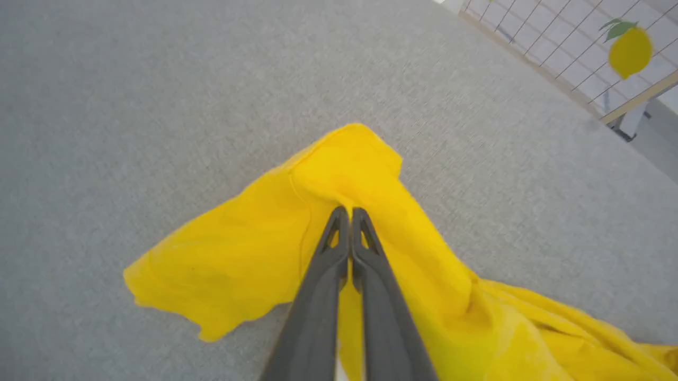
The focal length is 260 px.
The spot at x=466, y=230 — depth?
180mm

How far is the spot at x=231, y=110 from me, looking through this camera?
197mm

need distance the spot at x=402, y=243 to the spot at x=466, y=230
85mm

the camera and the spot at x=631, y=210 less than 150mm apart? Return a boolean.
false

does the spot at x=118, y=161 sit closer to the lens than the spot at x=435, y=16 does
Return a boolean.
true

